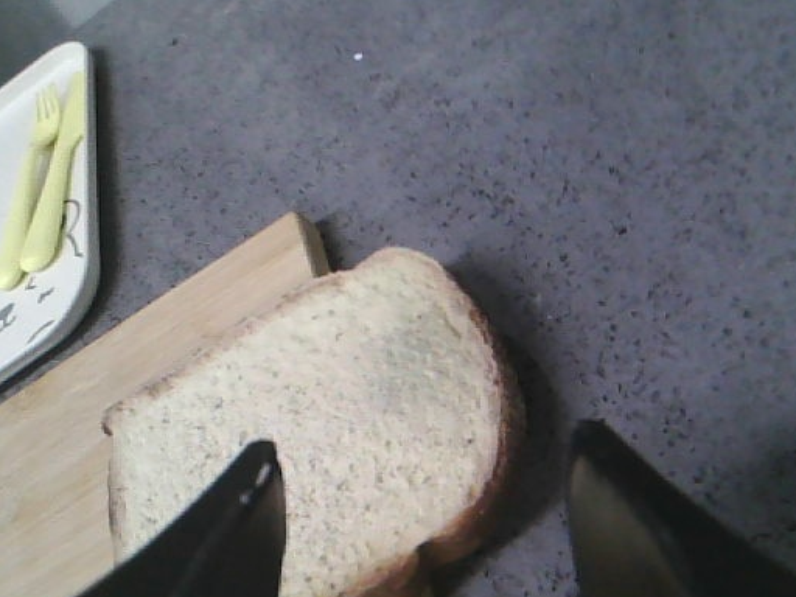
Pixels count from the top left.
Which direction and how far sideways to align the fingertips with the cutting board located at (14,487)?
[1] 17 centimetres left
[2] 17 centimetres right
1
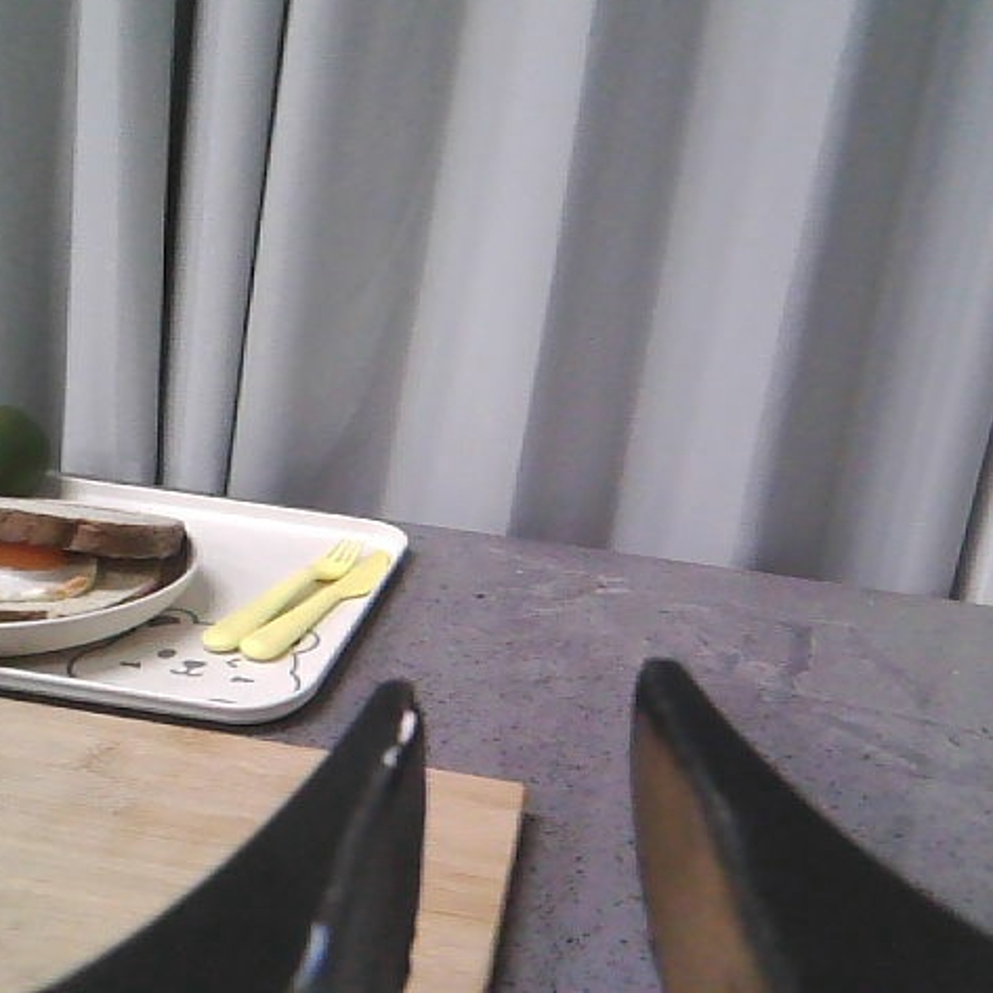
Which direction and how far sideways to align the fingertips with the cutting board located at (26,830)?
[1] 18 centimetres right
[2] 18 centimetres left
2
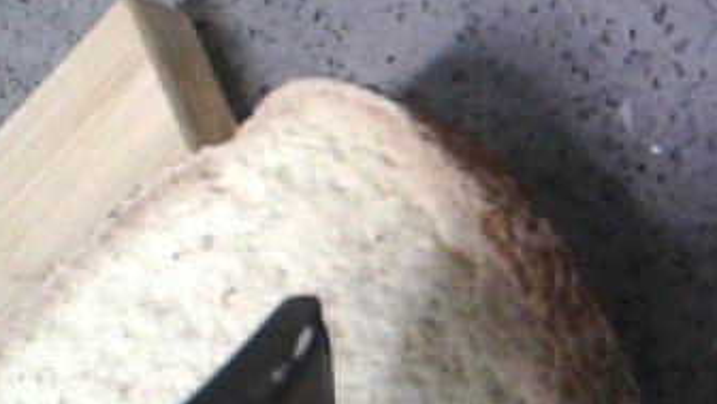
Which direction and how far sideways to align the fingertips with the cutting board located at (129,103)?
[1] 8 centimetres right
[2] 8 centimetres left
2
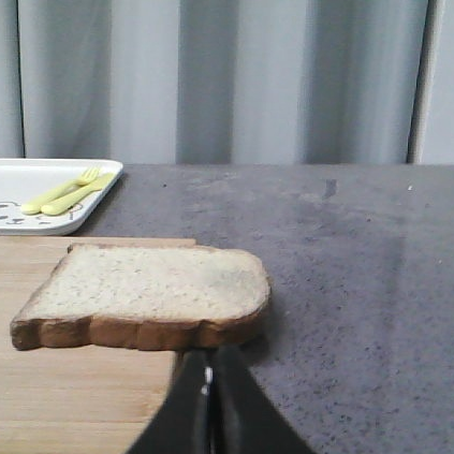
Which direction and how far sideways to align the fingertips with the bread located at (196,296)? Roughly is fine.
1 centimetre left.
